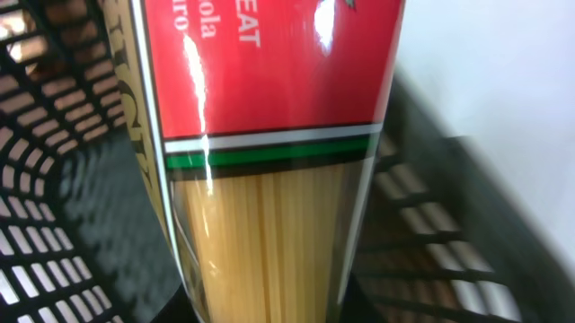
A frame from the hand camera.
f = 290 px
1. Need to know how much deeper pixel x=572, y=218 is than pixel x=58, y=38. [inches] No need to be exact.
3in
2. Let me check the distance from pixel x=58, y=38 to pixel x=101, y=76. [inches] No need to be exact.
2in
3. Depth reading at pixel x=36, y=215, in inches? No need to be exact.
11in
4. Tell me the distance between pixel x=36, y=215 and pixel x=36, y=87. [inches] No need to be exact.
5in
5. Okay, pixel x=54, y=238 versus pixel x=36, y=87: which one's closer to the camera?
pixel x=36, y=87
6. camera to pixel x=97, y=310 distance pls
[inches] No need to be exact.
10in
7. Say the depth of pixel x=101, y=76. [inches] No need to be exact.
10in
